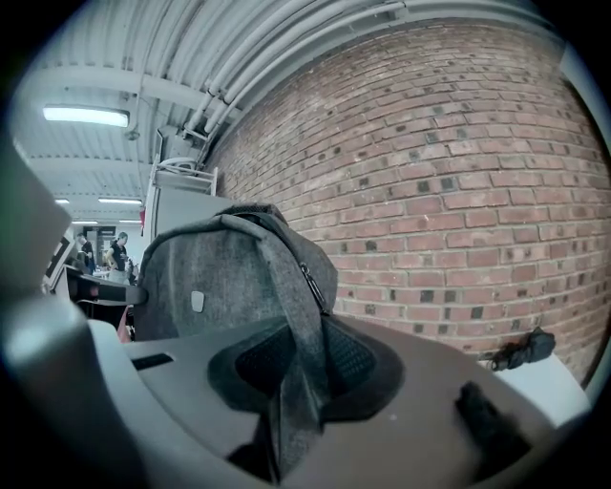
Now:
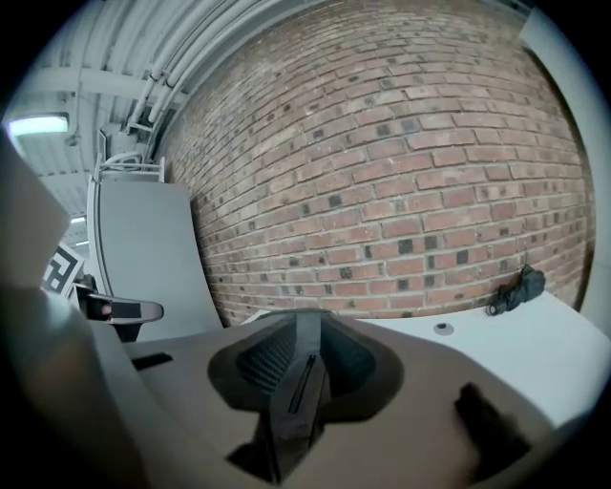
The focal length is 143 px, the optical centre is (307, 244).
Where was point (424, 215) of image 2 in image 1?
[448, 271]
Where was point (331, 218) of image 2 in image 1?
[365, 260]
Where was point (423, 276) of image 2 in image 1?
[438, 324]
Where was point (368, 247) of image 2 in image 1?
[393, 291]
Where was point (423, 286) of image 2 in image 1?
[436, 332]
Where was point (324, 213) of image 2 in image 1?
[359, 254]
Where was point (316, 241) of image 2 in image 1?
[349, 276]
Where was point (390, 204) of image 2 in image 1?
[420, 257]
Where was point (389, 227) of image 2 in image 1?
[414, 277]
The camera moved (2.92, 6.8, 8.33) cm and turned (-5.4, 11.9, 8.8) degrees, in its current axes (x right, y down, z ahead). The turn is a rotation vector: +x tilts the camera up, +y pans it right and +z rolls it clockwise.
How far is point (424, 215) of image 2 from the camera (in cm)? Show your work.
Match in image 1: (448, 271)
Lens distortion: too large to triangulate
Estimated depth ~ 33.9 cm
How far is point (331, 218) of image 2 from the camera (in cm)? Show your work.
Match in image 1: (365, 260)
Lens distortion: small
Without the rotation = (365, 260) rotated by (5.4, -11.9, -8.8) degrees = (333, 240)
Shift in y = 240 - 218 = 22 px
Pixels from centre = 240 - 244 = -4 px
Depth = (focal length * move down - pixels from centre * move ahead) / shift = (143 * 6.8 - (-4) * 8.33) / 22 = (972.4 - (-33.32)) / 22 = 1005.72 / 22 = 45.7 cm
